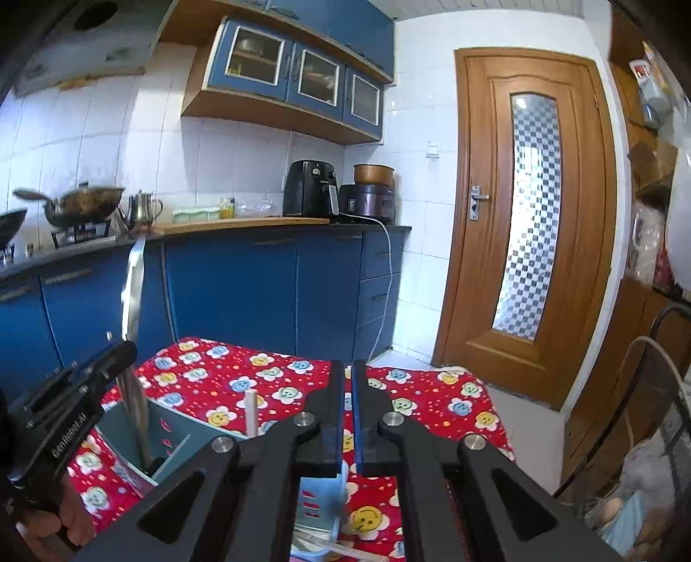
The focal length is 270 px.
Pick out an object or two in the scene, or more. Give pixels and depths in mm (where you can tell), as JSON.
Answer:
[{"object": "knife", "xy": [132, 293], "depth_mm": 155}, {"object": "red smiley-flower cloth", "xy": [267, 375], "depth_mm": 391}, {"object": "air fryer", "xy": [311, 195], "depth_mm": 1122}, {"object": "wire rack", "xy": [648, 432]}, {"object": "white stick", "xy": [251, 411], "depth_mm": 149}, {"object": "wooden door", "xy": [530, 225], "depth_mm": 1016}]

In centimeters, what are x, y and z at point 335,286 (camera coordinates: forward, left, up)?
(113.5, 4.5, 5.9)

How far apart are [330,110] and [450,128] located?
649mm

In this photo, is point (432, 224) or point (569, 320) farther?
point (432, 224)

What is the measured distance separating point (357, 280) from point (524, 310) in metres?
0.871

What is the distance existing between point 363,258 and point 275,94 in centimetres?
85.8

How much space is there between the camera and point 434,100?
44.59 inches

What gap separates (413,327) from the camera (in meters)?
1.574

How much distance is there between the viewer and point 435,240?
137.1cm

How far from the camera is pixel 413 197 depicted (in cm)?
139.5

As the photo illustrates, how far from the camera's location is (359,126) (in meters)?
1.236

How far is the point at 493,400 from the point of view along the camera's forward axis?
118.2cm

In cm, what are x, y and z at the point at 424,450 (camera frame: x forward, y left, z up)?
(6.2, -2.1, -4.1)

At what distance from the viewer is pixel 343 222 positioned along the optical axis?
1125 millimetres

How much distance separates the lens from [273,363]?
1.393ft

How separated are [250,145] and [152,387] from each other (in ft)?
4.069

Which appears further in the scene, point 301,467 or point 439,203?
point 439,203
